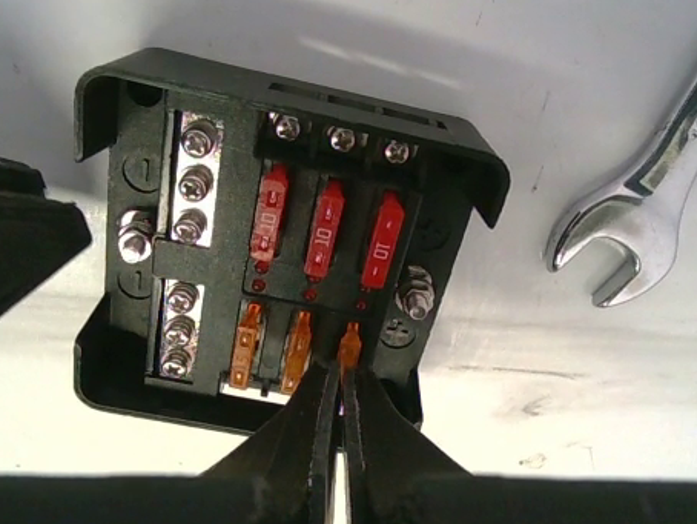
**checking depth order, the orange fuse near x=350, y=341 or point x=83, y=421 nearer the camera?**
The closer one is the orange fuse near x=350, y=341.

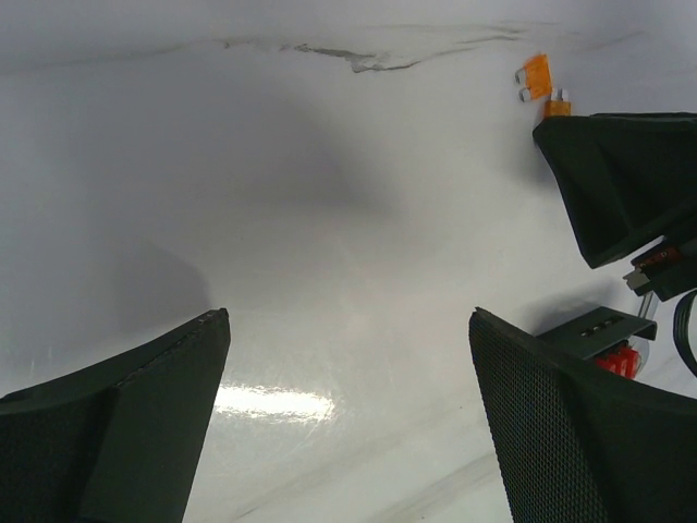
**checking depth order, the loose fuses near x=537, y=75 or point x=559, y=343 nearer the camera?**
The closer one is the loose fuses near x=537, y=75.

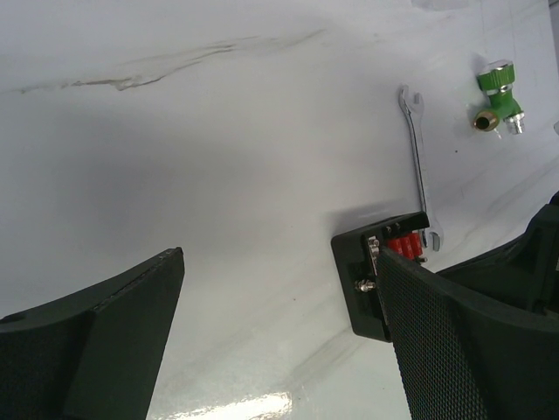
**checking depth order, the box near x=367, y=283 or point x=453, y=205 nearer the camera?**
The closer one is the box near x=367, y=283.

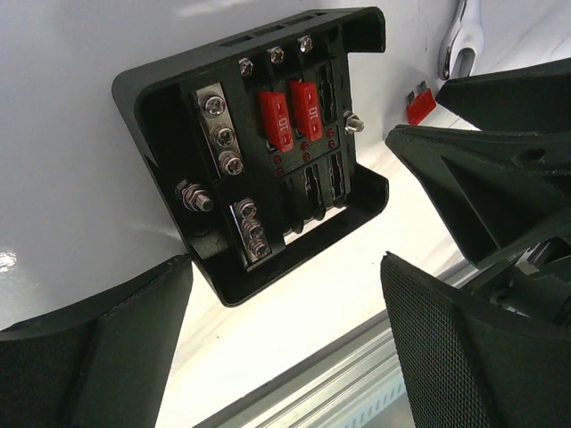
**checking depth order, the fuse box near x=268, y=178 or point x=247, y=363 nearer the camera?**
The closer one is the fuse box near x=268, y=178.

